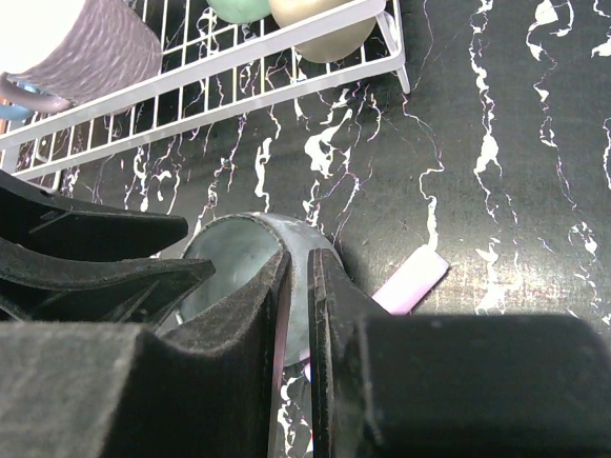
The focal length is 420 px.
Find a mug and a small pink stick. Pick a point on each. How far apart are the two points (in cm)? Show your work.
Mug: pixel (67, 39), depth ~ 29.0 cm
Small pink stick: pixel (425, 267), depth ~ 26.5 cm
Difference in the image plane ~ 29.3 cm
Depth difference = 29.0 - 26.5 = 2.5 cm
Total distance = sqrt(difference in the image plane**2 + depth difference**2) = sqrt(29.3**2 + 2.5**2) = 29.4 cm
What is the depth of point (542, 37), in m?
0.285
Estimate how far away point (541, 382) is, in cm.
3.1
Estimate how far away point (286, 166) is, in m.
0.341
